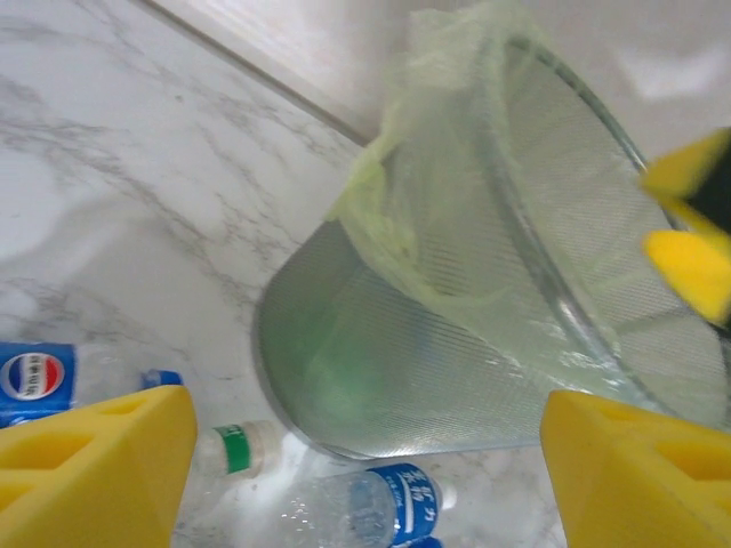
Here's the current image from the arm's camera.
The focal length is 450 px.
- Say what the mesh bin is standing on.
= A marble-patterned floor
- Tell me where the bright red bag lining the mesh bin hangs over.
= The bag is pale yellow-green, not red; it hangs over the bin's rim.
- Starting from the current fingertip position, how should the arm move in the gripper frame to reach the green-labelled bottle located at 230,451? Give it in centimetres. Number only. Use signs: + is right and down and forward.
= (-9.5, 18.3, 13.4)
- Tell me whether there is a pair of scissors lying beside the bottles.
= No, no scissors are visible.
